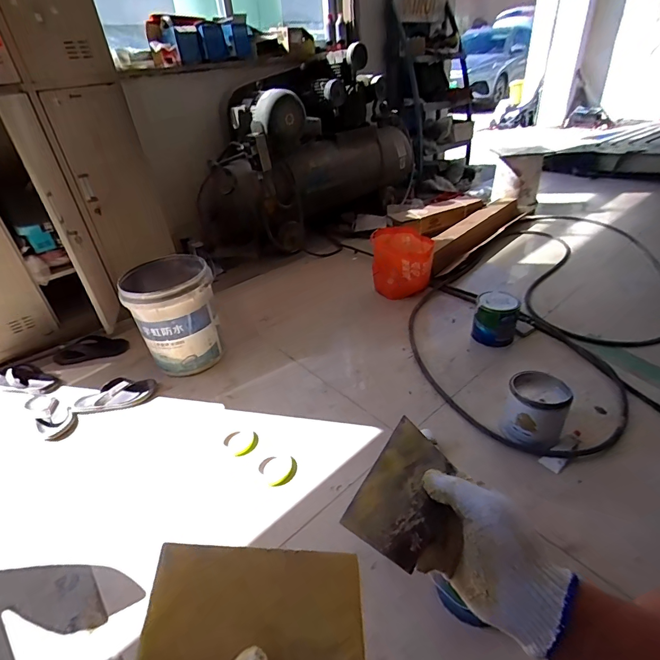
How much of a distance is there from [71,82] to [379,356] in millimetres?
1521

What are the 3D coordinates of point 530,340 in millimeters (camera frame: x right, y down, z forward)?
(750, 41, 1485)

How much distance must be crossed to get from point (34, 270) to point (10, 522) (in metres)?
0.988

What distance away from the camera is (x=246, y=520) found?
3.363ft

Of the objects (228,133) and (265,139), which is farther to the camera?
(228,133)

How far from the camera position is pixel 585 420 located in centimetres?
126.9

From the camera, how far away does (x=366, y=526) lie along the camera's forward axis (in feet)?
1.176

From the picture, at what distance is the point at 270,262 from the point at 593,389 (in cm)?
168.0

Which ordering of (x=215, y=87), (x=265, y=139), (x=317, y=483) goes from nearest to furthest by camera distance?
1. (x=317, y=483)
2. (x=265, y=139)
3. (x=215, y=87)

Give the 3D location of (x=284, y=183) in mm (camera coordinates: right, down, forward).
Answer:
(-241, -777, 2107)

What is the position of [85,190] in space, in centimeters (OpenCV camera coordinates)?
(-99.9, -57.0, 161.8)

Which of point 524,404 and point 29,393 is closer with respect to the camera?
point 524,404

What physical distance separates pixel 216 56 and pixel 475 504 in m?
2.457

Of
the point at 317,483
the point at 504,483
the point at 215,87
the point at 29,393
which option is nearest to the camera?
the point at 317,483

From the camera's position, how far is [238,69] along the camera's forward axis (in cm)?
220.6

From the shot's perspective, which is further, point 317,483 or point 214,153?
point 214,153

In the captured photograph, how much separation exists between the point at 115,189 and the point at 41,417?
0.962m

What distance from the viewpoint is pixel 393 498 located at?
38.2 cm

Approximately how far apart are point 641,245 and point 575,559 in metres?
2.120

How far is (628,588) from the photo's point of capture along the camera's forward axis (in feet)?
2.703

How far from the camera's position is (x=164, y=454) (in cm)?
120.2

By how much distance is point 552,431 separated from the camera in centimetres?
108.5

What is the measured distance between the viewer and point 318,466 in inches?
43.86
